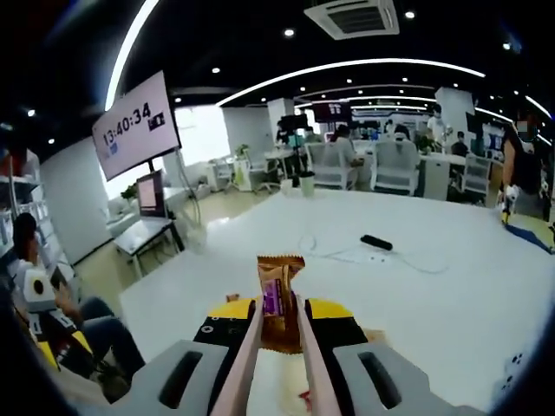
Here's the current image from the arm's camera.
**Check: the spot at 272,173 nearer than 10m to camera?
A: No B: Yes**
B

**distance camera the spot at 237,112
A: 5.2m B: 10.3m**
A

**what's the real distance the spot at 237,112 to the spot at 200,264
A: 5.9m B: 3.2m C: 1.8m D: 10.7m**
A

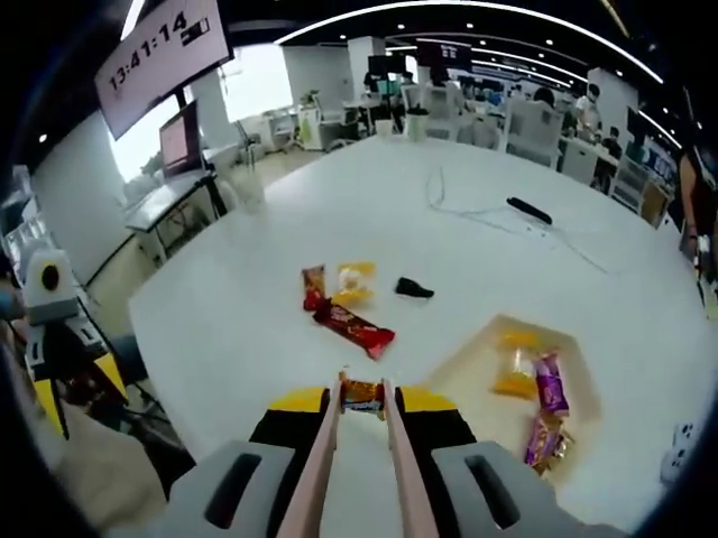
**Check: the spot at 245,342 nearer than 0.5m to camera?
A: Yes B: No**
A

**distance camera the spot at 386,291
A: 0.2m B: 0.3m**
B

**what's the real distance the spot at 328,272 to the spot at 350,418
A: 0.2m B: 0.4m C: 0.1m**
A

